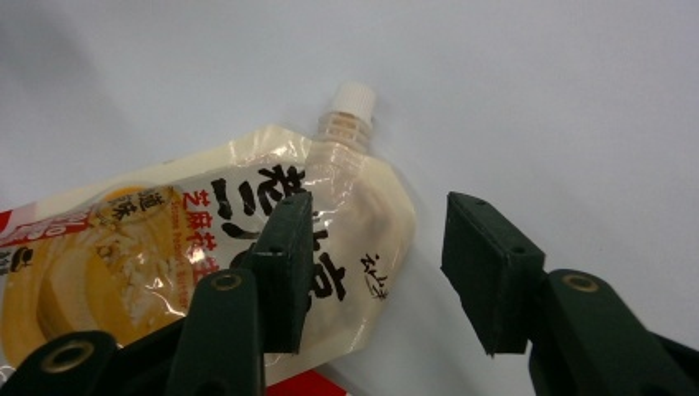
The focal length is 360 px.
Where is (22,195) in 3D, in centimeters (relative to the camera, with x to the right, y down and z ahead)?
(-12.7, -0.1, 13.8)

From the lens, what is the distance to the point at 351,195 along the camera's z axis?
13.2 centimetres

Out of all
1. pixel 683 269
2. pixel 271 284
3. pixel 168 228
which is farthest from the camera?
pixel 683 269

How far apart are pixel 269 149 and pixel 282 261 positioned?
8.6 centimetres

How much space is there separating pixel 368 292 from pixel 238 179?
0.067 m

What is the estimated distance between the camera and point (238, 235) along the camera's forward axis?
120 mm

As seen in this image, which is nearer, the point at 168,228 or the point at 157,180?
the point at 168,228

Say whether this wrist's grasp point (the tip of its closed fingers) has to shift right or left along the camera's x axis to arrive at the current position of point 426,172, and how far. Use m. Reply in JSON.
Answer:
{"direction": "right", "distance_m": 0.023}

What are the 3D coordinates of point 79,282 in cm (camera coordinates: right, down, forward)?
(-7.7, 2.5, 10.2)

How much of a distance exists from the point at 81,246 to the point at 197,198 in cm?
3.6

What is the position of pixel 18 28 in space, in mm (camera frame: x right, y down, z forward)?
(-155, -79, 168)

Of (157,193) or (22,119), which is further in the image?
(22,119)

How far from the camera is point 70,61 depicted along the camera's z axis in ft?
0.532

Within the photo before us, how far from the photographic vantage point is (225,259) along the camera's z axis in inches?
4.43

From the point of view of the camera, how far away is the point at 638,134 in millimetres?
158

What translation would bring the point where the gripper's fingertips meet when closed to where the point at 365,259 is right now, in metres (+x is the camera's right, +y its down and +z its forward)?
(-0.003, 0.014, 0.004)

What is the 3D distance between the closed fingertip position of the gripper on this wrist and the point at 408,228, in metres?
0.020

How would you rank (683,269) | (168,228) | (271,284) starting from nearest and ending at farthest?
(271,284)
(168,228)
(683,269)

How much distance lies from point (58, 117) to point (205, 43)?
70mm

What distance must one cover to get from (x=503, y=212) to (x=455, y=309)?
44 mm

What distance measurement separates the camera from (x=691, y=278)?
0.135m

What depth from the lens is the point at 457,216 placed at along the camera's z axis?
89 mm

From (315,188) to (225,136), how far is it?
1.93 inches

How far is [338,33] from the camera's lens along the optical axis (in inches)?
6.84

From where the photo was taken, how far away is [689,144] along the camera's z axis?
15.7cm

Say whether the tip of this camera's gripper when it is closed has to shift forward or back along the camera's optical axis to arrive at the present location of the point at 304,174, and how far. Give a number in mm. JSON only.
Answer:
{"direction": "forward", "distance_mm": 24}
